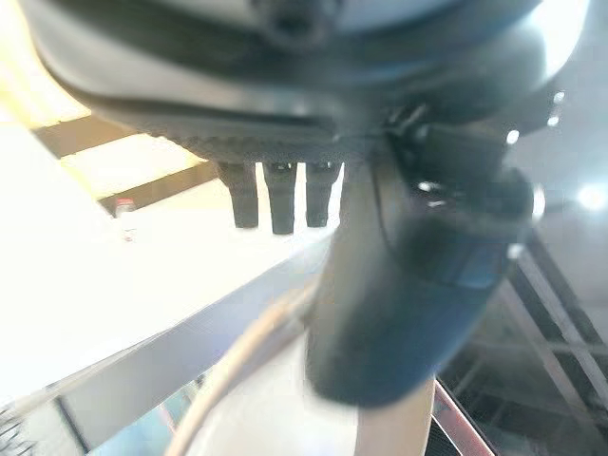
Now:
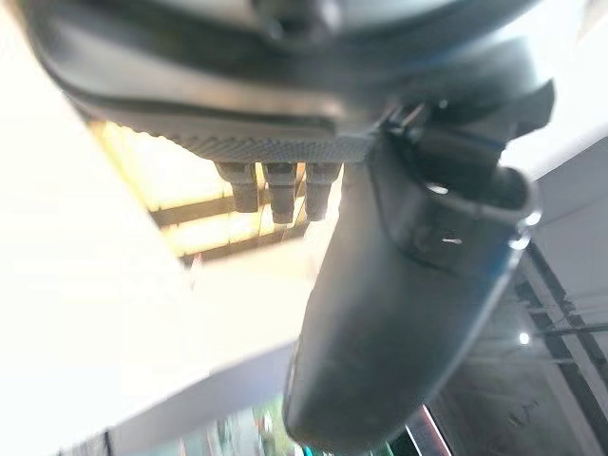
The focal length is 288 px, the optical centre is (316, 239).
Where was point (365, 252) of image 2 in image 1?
moved
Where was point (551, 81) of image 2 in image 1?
on the gripper
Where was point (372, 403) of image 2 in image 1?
on the gripper
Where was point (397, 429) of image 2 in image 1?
on the gripper
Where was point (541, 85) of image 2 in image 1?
on the gripper
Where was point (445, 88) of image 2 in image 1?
on the gripper
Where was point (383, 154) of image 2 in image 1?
on the gripper
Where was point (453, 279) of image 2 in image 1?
on the gripper
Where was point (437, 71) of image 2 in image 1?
on the gripper
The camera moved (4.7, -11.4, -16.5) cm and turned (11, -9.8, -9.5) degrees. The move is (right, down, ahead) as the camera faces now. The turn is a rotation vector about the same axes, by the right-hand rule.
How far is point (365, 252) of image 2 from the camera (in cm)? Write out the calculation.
In image 1: it moved, so can't triangulate
Depth ~ 5.5 cm
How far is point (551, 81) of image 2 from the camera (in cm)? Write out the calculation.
In image 1: it moves with the camera, so can't triangulate
Depth ~ 4.6 cm
